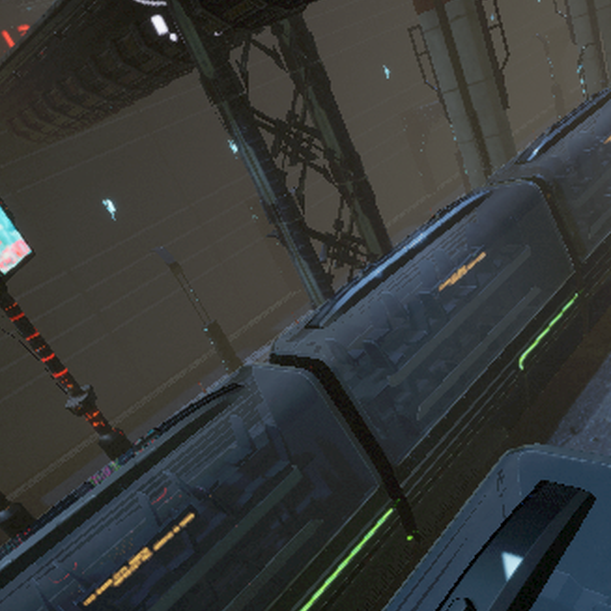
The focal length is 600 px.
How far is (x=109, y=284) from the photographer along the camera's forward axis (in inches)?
1036

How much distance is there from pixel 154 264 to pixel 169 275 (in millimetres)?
780

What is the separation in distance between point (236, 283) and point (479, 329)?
16.5 metres

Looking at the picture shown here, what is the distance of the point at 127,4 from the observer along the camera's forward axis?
14.7 metres

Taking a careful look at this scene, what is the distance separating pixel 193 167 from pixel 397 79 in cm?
1468

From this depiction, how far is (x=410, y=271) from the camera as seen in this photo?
2685 cm

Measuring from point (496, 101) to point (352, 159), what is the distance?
24.0ft

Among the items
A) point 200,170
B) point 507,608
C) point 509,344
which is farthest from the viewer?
point 200,170

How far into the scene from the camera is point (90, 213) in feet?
85.9

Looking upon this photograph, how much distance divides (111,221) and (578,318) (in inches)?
751

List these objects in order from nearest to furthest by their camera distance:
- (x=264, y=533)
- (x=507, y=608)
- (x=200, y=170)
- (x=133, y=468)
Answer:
(x=507, y=608) < (x=133, y=468) < (x=264, y=533) < (x=200, y=170)

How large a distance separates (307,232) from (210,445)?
861 cm

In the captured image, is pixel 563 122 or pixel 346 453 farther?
pixel 563 122

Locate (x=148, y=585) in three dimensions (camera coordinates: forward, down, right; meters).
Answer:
(9.90, 4.66, -2.54)

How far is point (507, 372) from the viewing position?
13.6m

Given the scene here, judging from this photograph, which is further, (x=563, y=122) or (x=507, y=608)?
(x=563, y=122)

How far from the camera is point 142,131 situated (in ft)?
89.7

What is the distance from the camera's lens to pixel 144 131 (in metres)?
27.4

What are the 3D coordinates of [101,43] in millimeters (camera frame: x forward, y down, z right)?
(16975, -6352, -4854)

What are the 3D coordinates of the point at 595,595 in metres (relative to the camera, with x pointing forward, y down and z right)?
(5.85, 3.20, 3.19)

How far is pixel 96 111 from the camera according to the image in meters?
20.1

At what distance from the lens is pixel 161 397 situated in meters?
26.2

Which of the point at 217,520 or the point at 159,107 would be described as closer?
the point at 217,520
